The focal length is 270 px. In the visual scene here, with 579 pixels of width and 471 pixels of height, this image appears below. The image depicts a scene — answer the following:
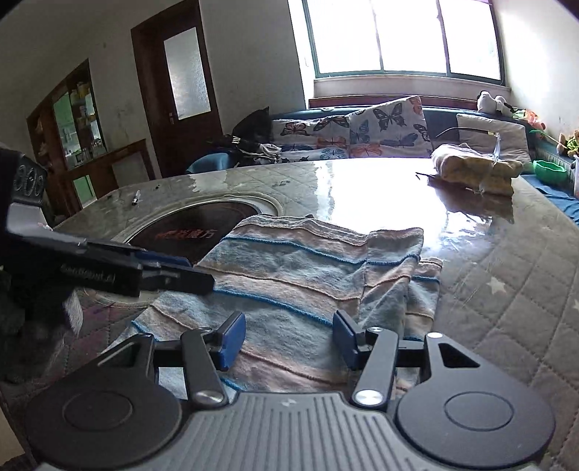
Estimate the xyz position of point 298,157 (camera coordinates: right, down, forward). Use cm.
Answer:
(5.8, -52.5, 179.6)

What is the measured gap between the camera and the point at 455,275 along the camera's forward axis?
0.704ft

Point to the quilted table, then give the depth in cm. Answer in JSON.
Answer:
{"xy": [509, 291], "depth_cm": 18.0}

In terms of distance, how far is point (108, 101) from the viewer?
2387 millimetres

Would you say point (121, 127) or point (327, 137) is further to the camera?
point (121, 127)

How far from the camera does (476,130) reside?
1.501 meters

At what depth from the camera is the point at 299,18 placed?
77.40 inches

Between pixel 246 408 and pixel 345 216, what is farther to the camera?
pixel 345 216

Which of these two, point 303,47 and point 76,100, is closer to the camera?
point 303,47

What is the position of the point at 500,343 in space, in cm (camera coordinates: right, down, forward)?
(15.4, 7.5, 14.2)

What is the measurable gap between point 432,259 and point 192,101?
299.2cm

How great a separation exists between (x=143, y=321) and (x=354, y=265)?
17.7 cm

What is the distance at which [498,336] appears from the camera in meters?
0.147

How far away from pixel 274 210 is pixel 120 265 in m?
0.290

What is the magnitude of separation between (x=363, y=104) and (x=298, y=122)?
712 millimetres

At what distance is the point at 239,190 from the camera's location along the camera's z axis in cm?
51.2

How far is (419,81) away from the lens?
7.006 ft

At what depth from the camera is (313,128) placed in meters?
1.862
